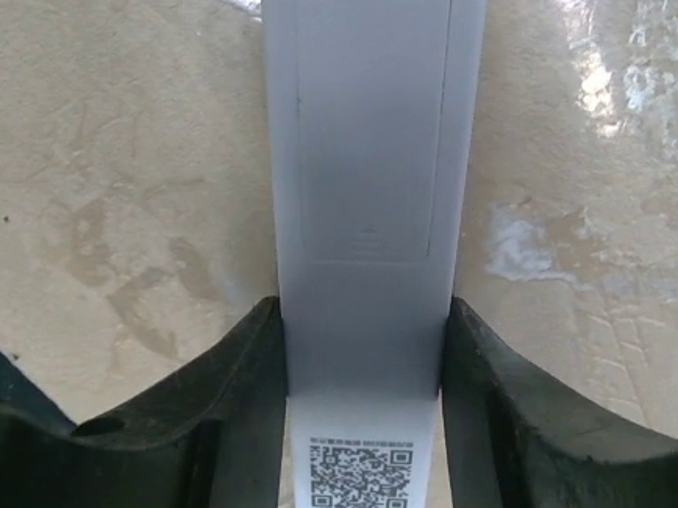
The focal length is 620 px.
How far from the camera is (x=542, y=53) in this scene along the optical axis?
0.380 ft

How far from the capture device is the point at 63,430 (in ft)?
0.633

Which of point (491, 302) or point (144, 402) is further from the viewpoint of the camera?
point (491, 302)

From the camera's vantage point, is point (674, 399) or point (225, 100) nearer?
point (225, 100)

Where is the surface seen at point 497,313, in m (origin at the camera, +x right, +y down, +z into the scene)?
(0.040, 0.015, 0.152)

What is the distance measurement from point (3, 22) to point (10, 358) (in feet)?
0.314

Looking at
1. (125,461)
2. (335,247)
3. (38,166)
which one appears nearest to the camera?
(125,461)

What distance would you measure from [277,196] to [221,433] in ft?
0.169

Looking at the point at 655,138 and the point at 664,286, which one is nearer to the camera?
the point at 655,138

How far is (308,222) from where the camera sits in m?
0.116

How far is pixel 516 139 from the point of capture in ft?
0.415

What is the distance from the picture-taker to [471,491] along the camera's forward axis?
3.85 inches

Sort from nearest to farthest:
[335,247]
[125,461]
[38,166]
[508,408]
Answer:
[125,461], [508,408], [335,247], [38,166]

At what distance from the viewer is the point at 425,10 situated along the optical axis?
94 millimetres

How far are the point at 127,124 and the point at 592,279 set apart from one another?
11.2 cm

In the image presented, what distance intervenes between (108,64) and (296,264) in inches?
2.19

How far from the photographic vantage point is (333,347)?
0.435ft

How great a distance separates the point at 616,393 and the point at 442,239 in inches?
3.33

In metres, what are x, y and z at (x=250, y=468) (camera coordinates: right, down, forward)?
(-0.013, 0.031, 0.091)

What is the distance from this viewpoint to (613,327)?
5.99 inches

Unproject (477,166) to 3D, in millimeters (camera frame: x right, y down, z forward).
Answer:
(30, -19, 131)

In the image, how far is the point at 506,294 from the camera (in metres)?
0.149

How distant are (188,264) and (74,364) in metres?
0.052
